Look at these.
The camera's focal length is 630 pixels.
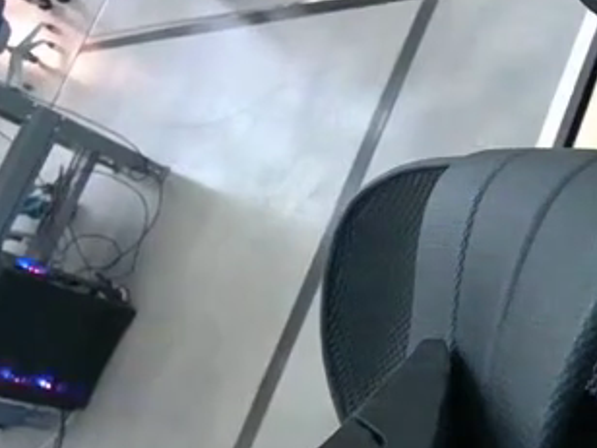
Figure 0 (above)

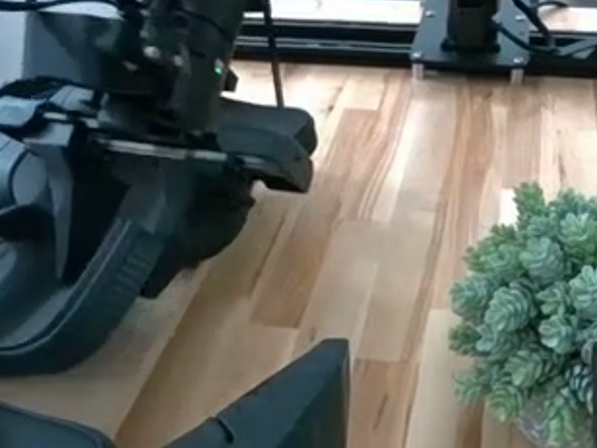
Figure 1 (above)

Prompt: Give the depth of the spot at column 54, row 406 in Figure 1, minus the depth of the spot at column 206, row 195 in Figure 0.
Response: -2.19 m

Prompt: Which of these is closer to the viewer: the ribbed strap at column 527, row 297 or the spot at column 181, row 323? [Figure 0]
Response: the ribbed strap at column 527, row 297

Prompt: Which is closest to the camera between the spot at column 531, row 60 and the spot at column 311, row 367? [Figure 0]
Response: the spot at column 531, row 60

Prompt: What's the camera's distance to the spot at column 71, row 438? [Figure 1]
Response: 0.32 m

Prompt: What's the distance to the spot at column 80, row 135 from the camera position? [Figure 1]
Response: 0.38 m

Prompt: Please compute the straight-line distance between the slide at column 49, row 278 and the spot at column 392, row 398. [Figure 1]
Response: 0.22 m

